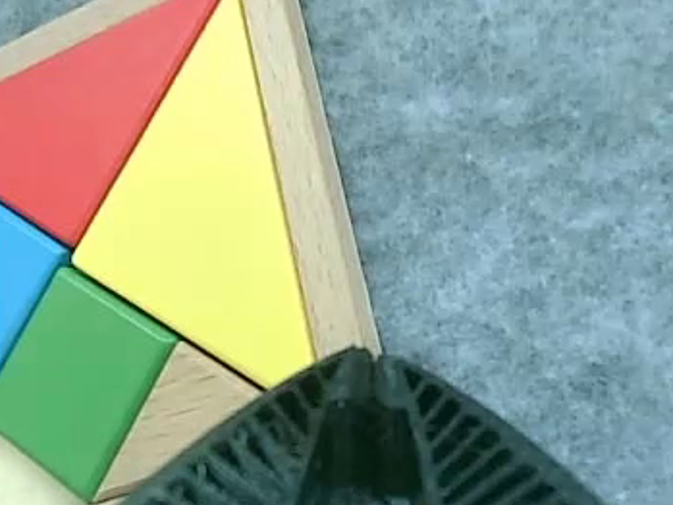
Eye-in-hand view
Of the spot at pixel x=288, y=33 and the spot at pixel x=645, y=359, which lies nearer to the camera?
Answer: the spot at pixel x=645, y=359
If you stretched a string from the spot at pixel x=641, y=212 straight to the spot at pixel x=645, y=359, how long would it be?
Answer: roughly 0.025m
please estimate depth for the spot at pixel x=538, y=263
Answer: roughly 0.152m
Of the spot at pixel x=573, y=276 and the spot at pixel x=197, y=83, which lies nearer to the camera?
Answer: the spot at pixel x=573, y=276
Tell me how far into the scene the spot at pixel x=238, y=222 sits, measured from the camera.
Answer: roughly 0.170m
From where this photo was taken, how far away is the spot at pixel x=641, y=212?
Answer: roughly 0.146m
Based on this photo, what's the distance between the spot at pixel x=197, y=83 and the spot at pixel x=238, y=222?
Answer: roughly 0.033m
